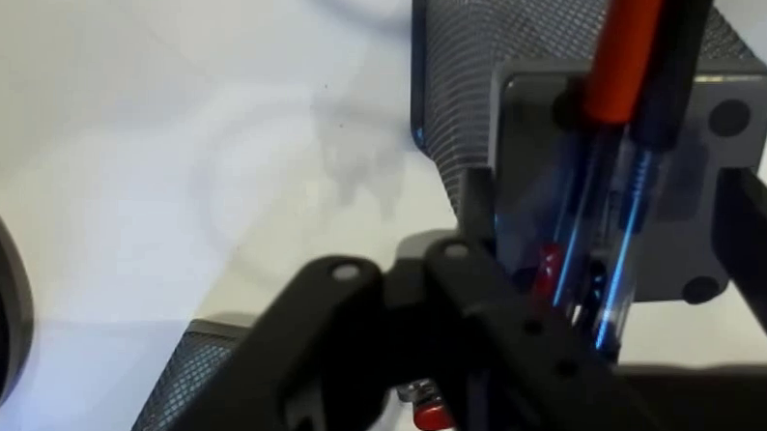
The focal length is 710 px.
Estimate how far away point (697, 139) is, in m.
0.17
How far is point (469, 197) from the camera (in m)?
0.15
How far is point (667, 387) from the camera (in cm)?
9.2
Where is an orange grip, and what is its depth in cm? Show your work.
Location: (624, 43)
Endpoints: (603, 26), (652, 39)
Size in pixels = √((652 − 603)² + (39 − 26)²) = 51 px
True size ≈ 1.0 cm
Distance from the camera = focal length × true size ÷ size in pixels = 710 × 1.0 ÷ 51 = 13.9 cm
